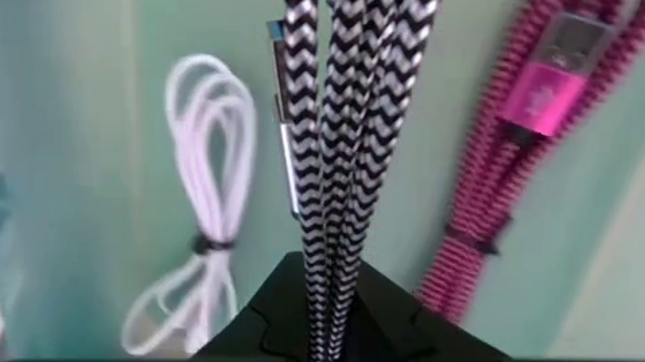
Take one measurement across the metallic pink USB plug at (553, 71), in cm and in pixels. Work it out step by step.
Actual size ≈ 1.4 cm
Opposite edges: (531, 59), (583, 87)
Size in the image = √((583 − 531)² + (87 − 59)²) = 59 px
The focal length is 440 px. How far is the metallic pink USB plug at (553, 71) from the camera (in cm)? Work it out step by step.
Depth = focal length × actual size / size in the image = 440 × 1.4 / 59 = 10.4 cm
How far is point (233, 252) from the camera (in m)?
0.165
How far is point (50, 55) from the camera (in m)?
0.158
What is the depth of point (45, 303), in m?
0.164
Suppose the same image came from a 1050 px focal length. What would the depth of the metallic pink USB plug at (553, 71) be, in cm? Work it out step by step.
Depth = focal length × actual size / size in the image = 1050 × 1.4 / 59 = 24.9 cm
